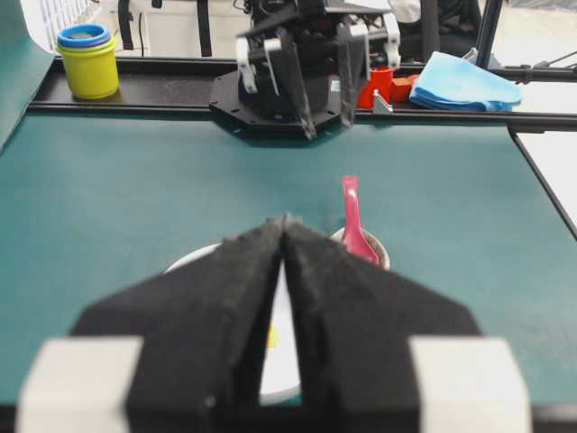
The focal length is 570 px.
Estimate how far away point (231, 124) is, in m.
0.731
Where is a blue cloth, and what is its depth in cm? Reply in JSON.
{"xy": [464, 81], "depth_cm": 82.6}
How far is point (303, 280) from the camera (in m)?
0.085
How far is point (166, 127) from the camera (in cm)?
72.8
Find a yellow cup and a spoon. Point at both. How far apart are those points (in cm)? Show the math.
Yellow cup: pixel (87, 59), depth ≈ 75.3 cm
Spoon: pixel (353, 220), depth ≈ 51.6 cm
Offset across the image ≈ 38.1 cm
Depth offset = 75.3 − 51.6 = 23.7 cm
Total distance = √(offset across the image² + depth offset²) = √(38.1² + 23.7²) = 44.9 cm
